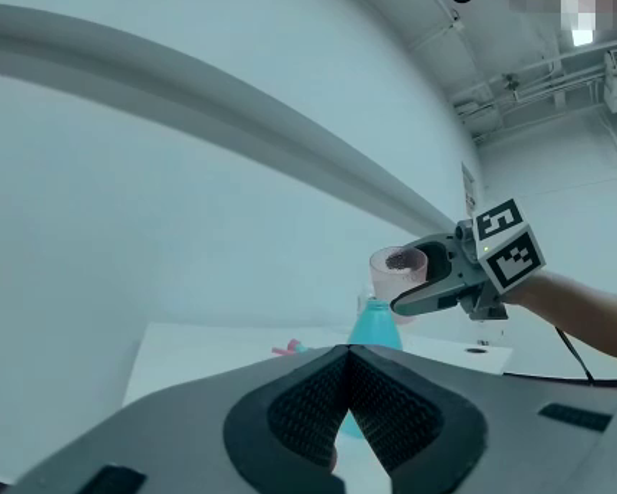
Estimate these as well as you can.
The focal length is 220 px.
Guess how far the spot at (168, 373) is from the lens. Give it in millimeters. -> 268mm.
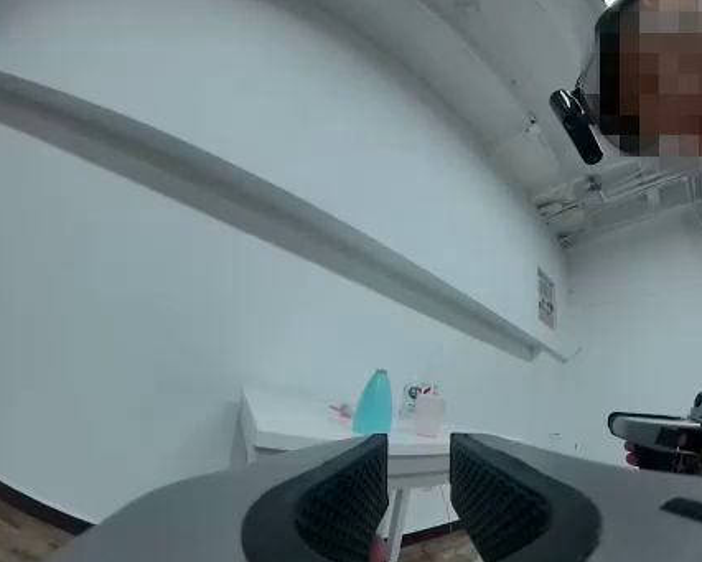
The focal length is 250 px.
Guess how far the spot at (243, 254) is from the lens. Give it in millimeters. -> 1035mm.
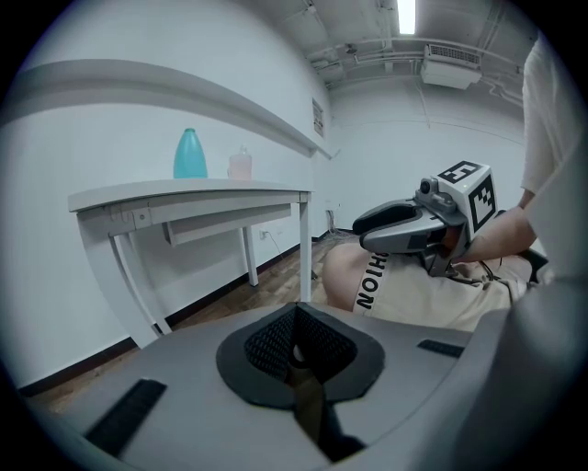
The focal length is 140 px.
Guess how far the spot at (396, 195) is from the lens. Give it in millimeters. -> 2085mm.
